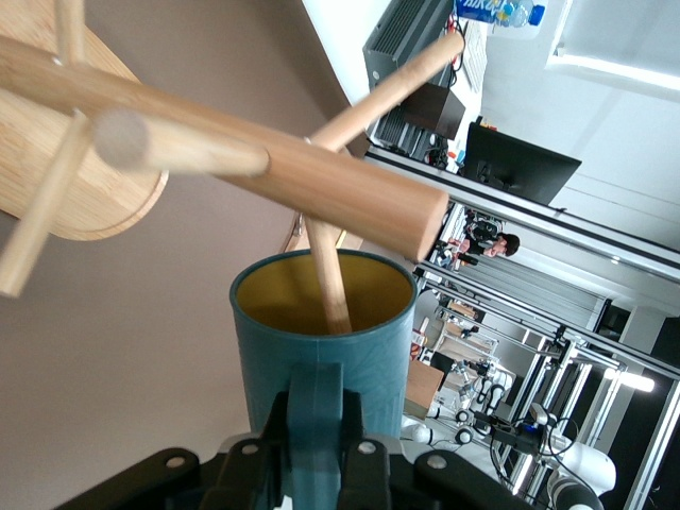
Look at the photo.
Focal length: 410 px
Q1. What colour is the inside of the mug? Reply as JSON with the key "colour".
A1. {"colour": "yellow"}

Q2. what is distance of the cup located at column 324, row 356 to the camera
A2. Around 5.6in

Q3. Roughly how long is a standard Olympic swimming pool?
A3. An Olympic swimming pool is 50 metres long.

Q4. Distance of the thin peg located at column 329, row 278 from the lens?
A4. Around 6.5in

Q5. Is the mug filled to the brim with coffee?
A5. No, there's no coffee filling the mug.

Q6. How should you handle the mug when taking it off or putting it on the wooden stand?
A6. Keep a firm grip on its handle and move it slowly so that it doesn't knock against the wooden pegs.

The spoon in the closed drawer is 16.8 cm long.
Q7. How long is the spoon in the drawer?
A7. 16.8 cm

